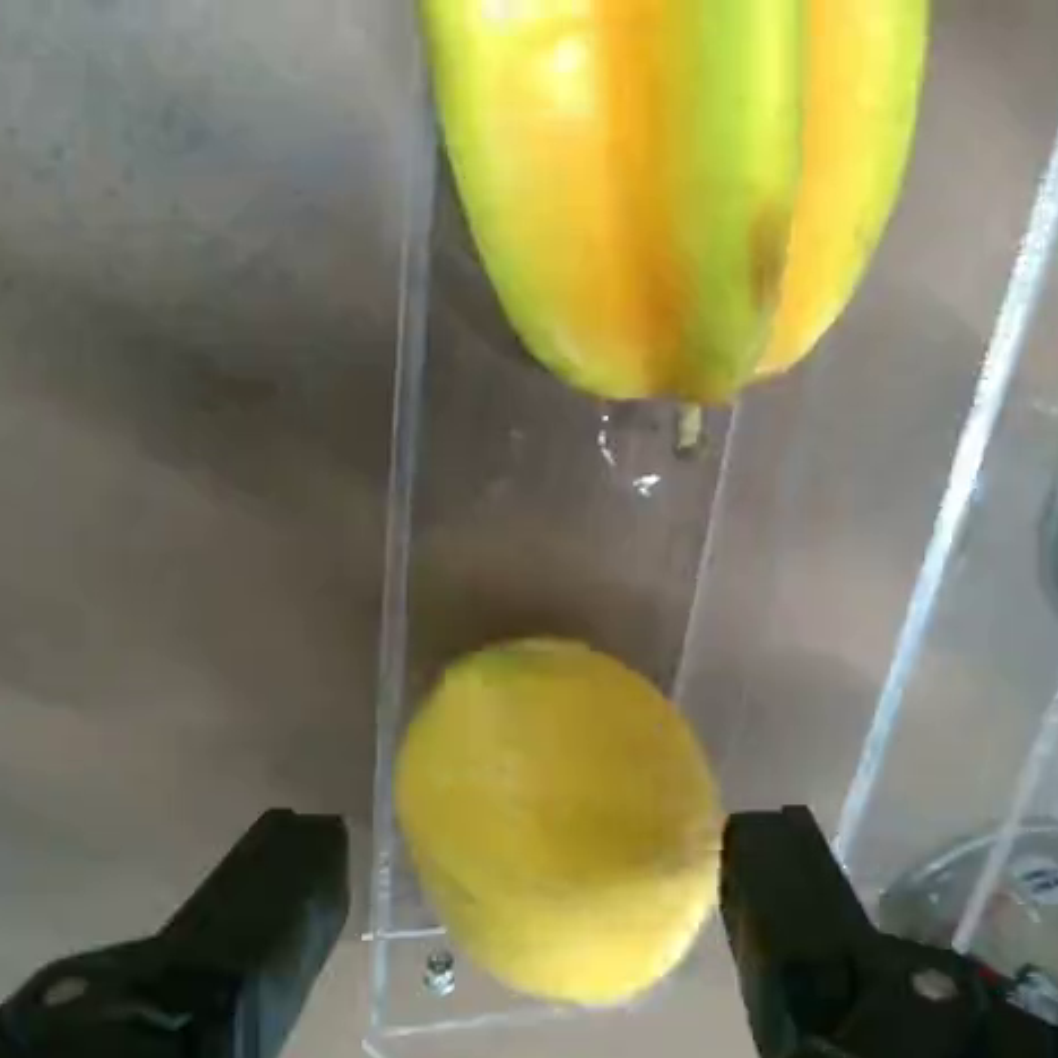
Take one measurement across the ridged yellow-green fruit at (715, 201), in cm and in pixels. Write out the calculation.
Actual span ≈ 6.5 cm
Edges: (462, 201), (891, 201)
Span in pixels = 891 − 462 = 429 px
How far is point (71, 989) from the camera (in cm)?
8.9
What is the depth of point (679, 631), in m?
0.213
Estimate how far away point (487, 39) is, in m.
0.108
